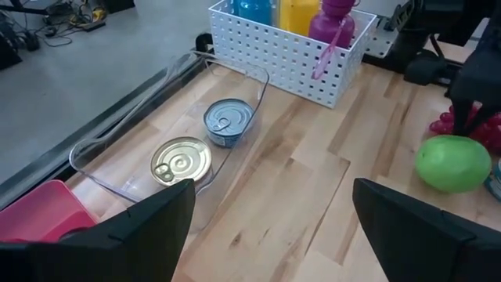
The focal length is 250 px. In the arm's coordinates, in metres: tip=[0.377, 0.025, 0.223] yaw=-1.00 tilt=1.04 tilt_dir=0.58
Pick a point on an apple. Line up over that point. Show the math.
Apple: at (452, 157)
Going straight down, the gripper lands: below the picture
Offset right in the picture: about 0.248 m
Offset up in the picture: about 0.138 m
Picture right, in the arm's axes = (cos(yaw), sin(yaw)) = (cos(-1.00), sin(-1.00)) = (0.540, -0.841)
Picture up, in the arm's axes = (-sin(yaw), cos(yaw)) = (0.841, 0.540)
Move = offset right * picture right + offset up * picture up = 0.248 * (0.540, -0.841) + 0.138 * (0.841, 0.540) = (0.250, -0.134) m
Goal = tip + move = (0.377, 0.025) + (0.250, -0.134) = (0.627, -0.109) m
Length of the move = sqrt(0.250^2 + (-0.134)^2) = 0.284 m
Lined up before moving (within 0.02 m)? 0.284 >= 0.02, so no
